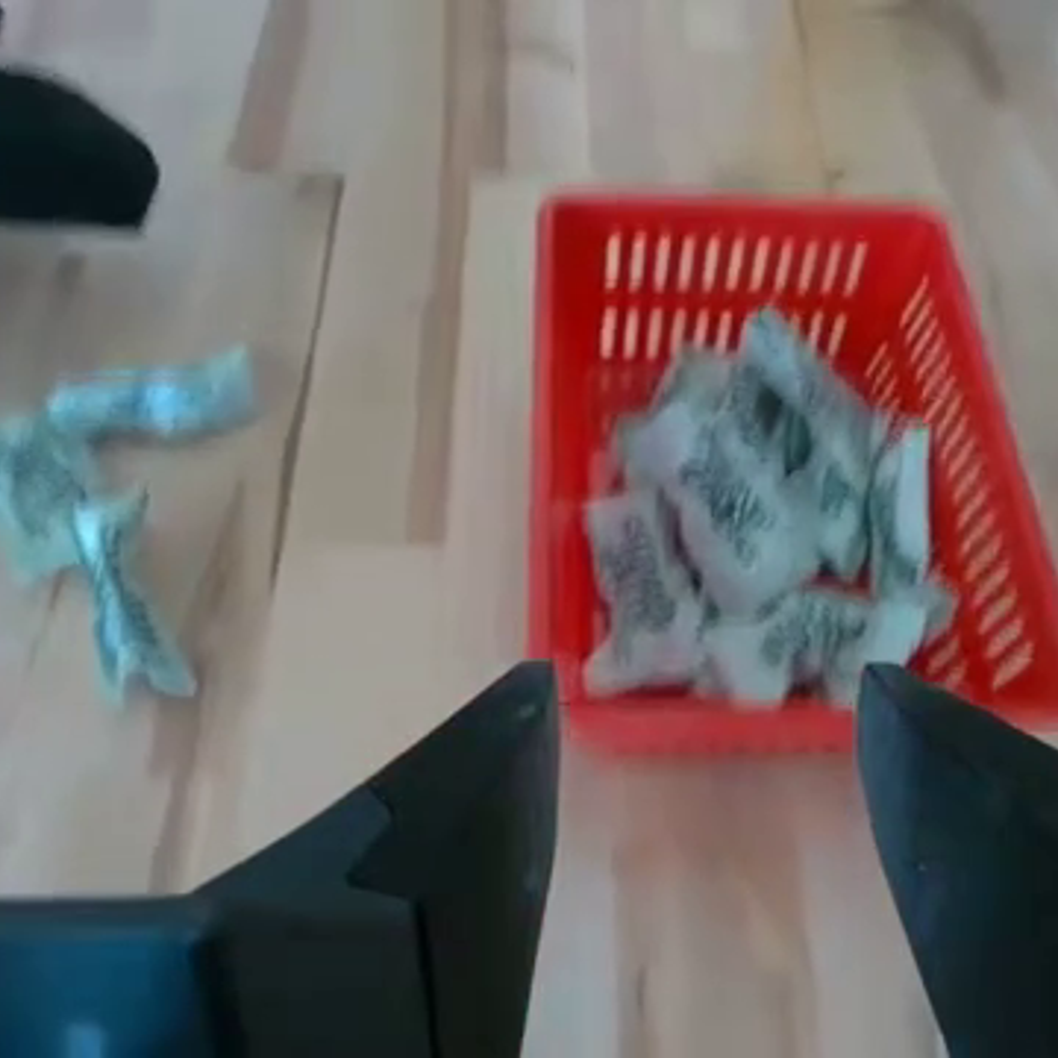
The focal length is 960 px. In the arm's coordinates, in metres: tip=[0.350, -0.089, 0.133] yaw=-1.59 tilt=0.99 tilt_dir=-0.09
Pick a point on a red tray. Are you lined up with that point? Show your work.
Red tray: at (659, 265)
Where the gripper would land if lowered vertically: (613, 960)
Gap right in the picture ≈ 0.008 m
Gap up in the picture ≈ 0.175 m
Picture right, in the arm's axes = (cos(yaw), sin(yaw)) = (cos(-1.59), sin(-1.59)) = (-0.019, -1.000)
Picture up, in the arm's axes = (-sin(yaw), cos(yaw)) = (1.000, -0.019)
Move = gap right * picture right + gap up * picture up = 0.008 * (-0.019, -1.000) + 0.175 * (1.000, -0.019) = (0.175, -0.011) m
New position = tip + move = (0.350, -0.089) + (0.175, -0.011) = (0.525, -0.100) m
Distance to move = sqrt(0.175^2 + (-0.011)^2) = 0.175 m
Lined up (within 0.02 m)? 0.175 >= 0.02, so no
